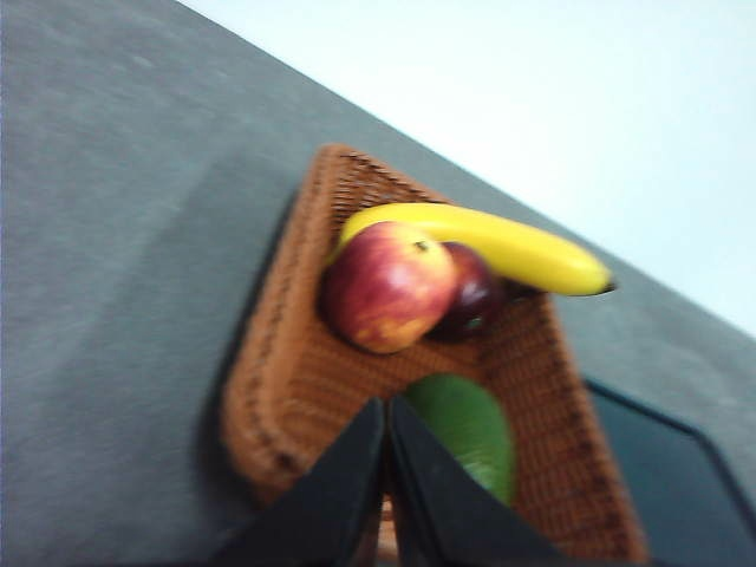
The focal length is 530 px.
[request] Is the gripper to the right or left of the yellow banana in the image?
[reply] Left.
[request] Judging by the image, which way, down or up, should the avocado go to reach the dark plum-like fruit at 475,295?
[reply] Up.
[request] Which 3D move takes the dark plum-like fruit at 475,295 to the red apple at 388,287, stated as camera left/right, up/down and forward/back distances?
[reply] Left: 5.6 cm, up: 0.6 cm, back: 6.1 cm.
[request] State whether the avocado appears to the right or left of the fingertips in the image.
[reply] Right.
